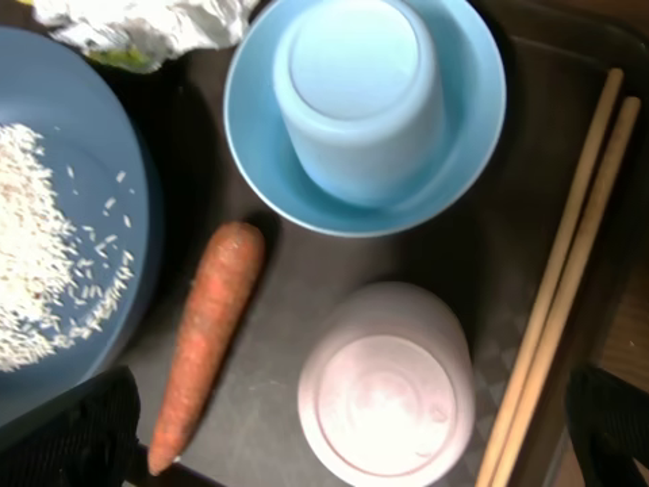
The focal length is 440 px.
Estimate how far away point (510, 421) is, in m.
0.206
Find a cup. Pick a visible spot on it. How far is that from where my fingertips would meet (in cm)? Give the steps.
Where the fingertips would meet: at (339, 402), depth: about 9.5 cm
Cup: at (354, 62), depth: about 14.6 cm
Ahead = object depth - fingertip depth = 14.6 - 9.5 = 5.1 cm
Right of the fingertips: about 0.5 cm
Down from the fingertips: about -9.4 cm
Distance = sqrt(ahead^2 + right^2 + down^2) = sqrt(5.1^2 + 0.5^2 + (-9.4)^2) = 10.7 cm
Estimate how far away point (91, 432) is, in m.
0.078
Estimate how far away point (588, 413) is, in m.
0.088
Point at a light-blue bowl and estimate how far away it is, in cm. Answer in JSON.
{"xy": [469, 56], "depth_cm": 18.7}
